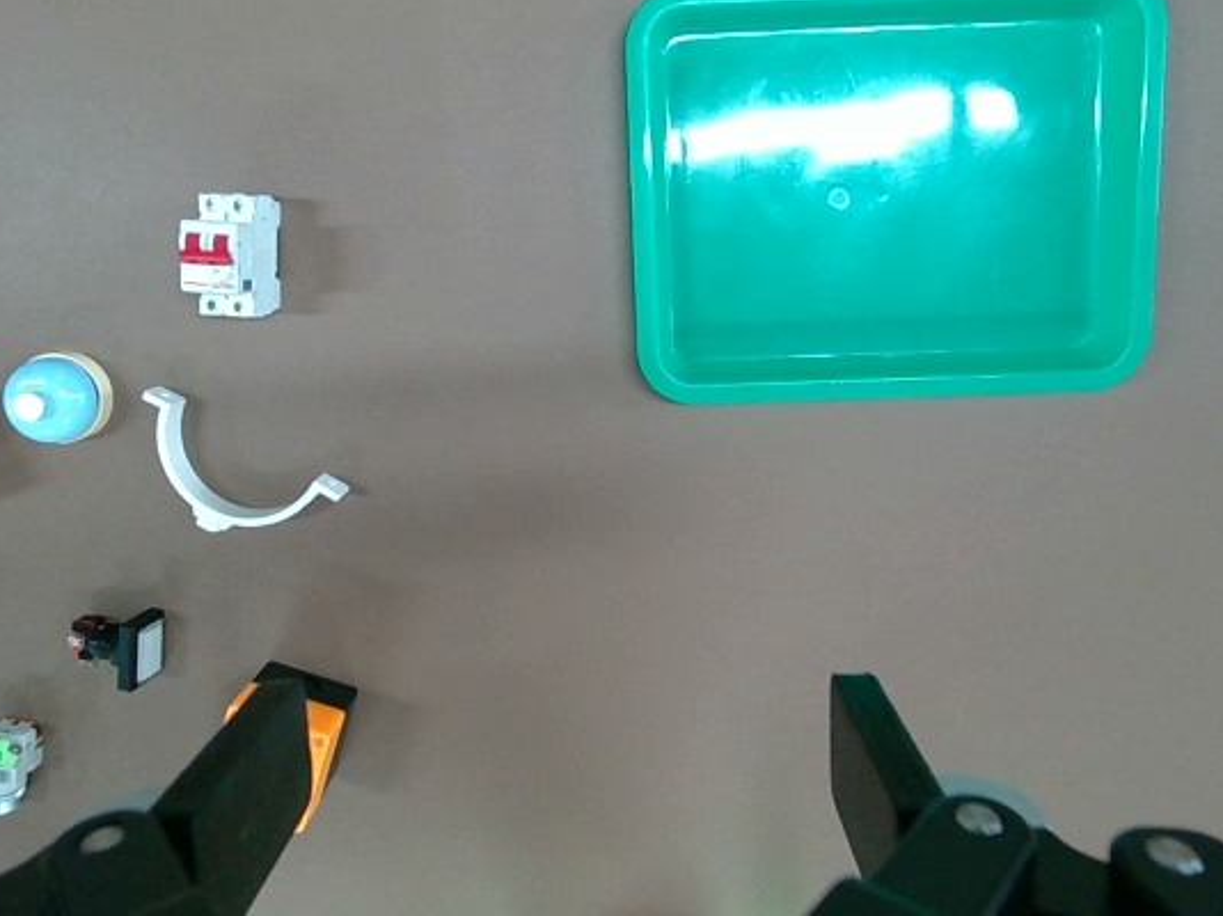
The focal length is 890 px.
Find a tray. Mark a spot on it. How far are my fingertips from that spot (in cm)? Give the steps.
Where the fingertips would meet: pixel (570, 692), depth ≈ 16.4 cm
Tray: pixel (894, 172), depth ≈ 57.9 cm
Ahead = object depth − fingertip depth = 57.9 − 16.4 = 41.5 cm
Right of the fingertips ≈ 18.5 cm
Down from the fingertips ≈ -18.9 cm
Distance = √(ahead² + right² + down²) = √(41.5² + 18.5² + (-18.9)²) = 49.2 cm
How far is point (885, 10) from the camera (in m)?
0.55
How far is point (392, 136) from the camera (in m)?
0.59
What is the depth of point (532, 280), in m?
0.60
